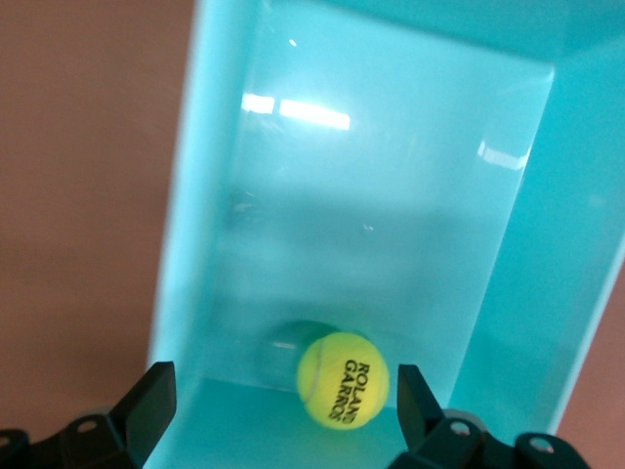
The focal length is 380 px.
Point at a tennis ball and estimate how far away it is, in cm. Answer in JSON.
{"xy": [343, 378], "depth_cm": 27.1}
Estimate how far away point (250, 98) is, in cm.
26.7
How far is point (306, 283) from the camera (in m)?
0.301
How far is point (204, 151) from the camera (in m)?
0.204
